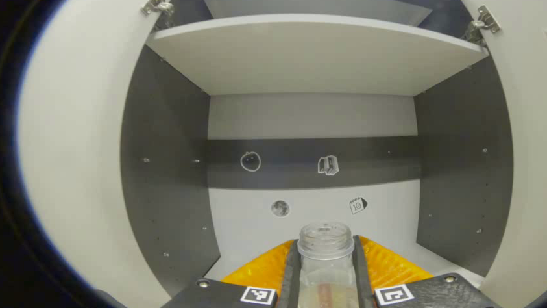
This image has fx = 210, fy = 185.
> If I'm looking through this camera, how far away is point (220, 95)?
0.470 metres
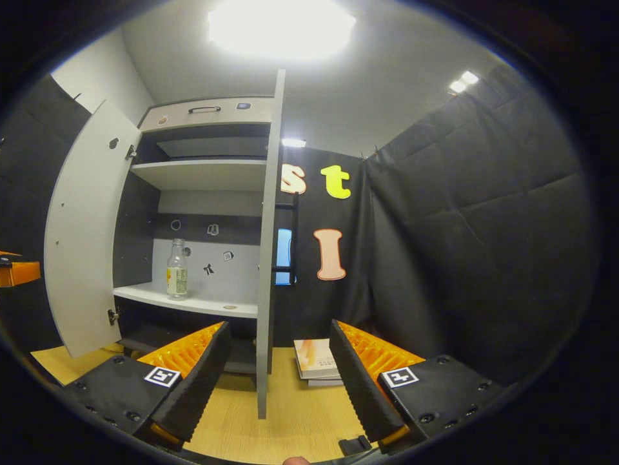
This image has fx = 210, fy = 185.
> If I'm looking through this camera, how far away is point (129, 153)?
0.441 metres
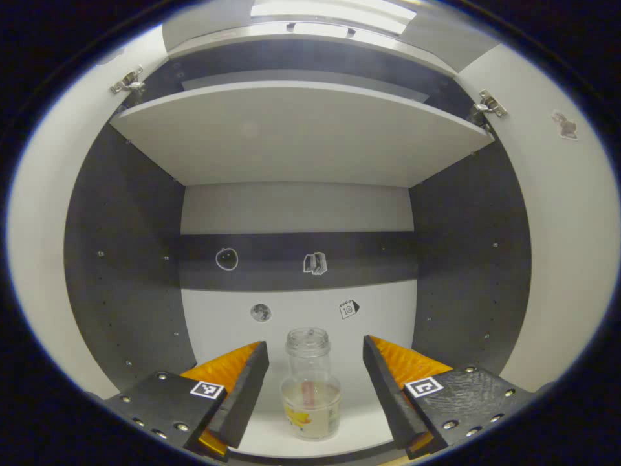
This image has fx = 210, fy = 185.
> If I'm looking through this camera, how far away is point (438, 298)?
0.337 metres
